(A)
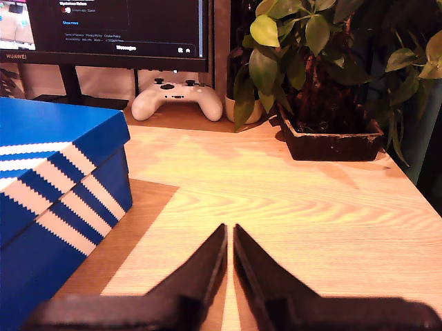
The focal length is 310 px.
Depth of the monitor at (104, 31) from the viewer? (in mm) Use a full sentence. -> In this image, the depth of the monitor at (104, 31) is roughly 424 millimeters.
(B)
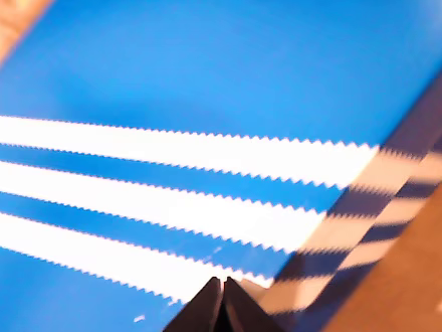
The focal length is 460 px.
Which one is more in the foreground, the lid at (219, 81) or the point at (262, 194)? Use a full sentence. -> For the lid at (219, 81) versus the point at (262, 194), closer to the camera is the point at (262, 194).
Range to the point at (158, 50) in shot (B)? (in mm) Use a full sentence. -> Relative to the camera, the point at (158, 50) in shot (B) sits at a depth of 201 millimeters.
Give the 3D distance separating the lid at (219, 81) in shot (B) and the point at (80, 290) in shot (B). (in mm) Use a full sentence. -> A string stretched from the lid at (219, 81) in shot (B) to the point at (80, 290) in shot (B) would measure 94 millimeters.
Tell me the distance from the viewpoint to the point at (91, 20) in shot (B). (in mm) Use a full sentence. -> The point at (91, 20) in shot (B) sits 229 millimeters from the camera.
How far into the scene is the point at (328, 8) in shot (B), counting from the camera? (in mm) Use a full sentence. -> Looking through the camera, the point at (328, 8) in shot (B) is about 173 millimeters away.
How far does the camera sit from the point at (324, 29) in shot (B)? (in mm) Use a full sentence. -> In camera coordinates, the point at (324, 29) in shot (B) has a depth of 170 millimeters.
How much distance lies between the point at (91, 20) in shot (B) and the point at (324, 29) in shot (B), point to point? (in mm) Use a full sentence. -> The point at (324, 29) in shot (B) lies at a distance from the point at (91, 20) in shot (B) of about 119 millimeters.
